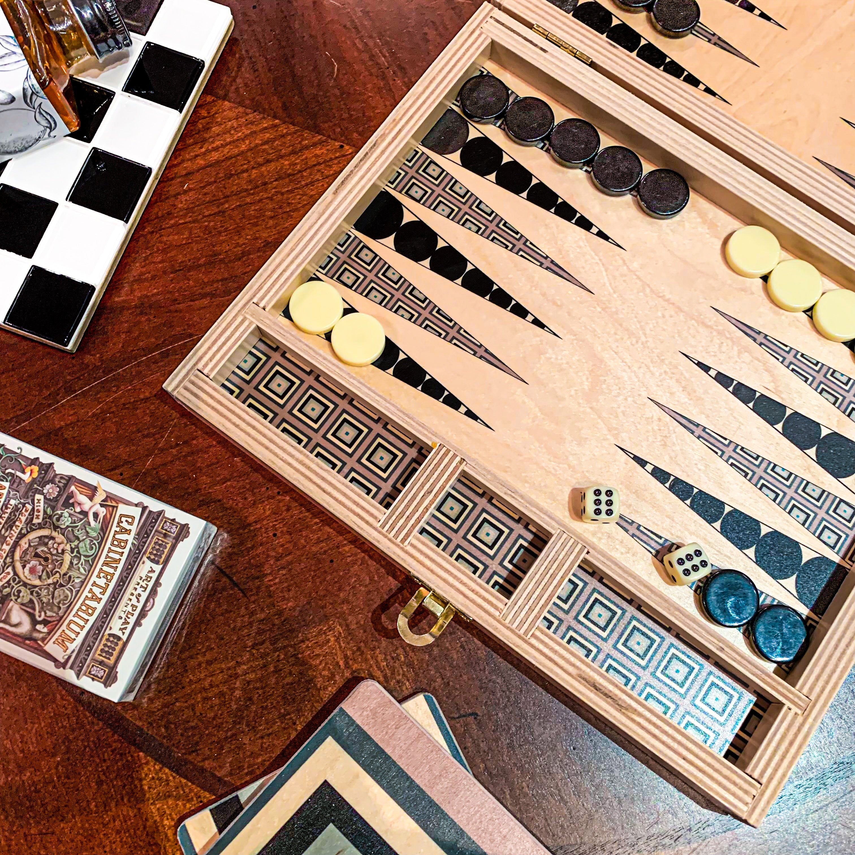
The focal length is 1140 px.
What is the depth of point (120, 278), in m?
0.414
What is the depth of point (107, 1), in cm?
40.0
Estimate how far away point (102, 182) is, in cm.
41.1
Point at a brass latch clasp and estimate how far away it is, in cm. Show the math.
Pixel: (433, 609)
Edge pixels: (403, 639), (442, 598)
Apparent size = √((442 - 403)² + (639 - 598)²) = 57 px
Real size ≈ 1.9 cm
Depth = focal length × real size / apparent size = 1140 × 1.9 / 57 = 38.0 cm
